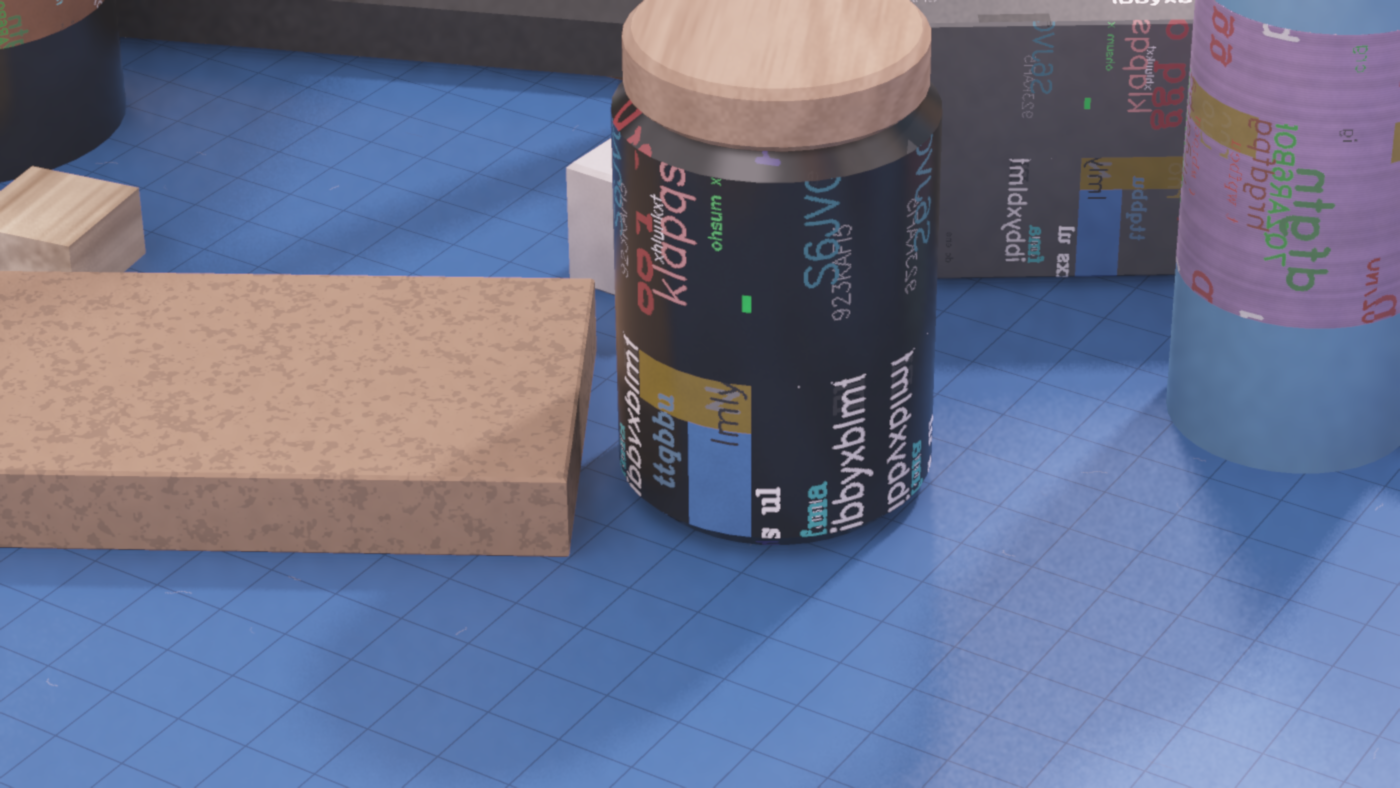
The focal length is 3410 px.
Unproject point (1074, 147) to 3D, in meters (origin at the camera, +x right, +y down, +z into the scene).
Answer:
(0.096, -0.063, 0.870)

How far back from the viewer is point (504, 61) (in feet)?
3.28

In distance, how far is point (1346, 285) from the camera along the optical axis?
787mm

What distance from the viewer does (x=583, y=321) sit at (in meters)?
0.83

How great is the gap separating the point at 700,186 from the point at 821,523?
0.295 feet

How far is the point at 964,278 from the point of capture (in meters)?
0.90

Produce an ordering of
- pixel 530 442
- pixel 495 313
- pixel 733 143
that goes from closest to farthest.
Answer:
pixel 733 143, pixel 530 442, pixel 495 313

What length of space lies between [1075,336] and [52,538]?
0.863 ft

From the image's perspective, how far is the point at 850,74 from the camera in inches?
28.83

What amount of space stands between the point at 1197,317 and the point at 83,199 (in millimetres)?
295

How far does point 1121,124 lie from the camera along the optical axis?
867 millimetres

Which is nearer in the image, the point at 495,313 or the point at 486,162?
the point at 495,313

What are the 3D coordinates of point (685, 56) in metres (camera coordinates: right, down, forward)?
(-0.003, -0.073, 0.741)

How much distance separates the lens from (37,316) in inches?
33.03

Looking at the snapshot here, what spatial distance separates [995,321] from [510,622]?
0.18m

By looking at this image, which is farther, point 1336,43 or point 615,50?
point 615,50

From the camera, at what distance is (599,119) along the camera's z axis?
3.205 ft
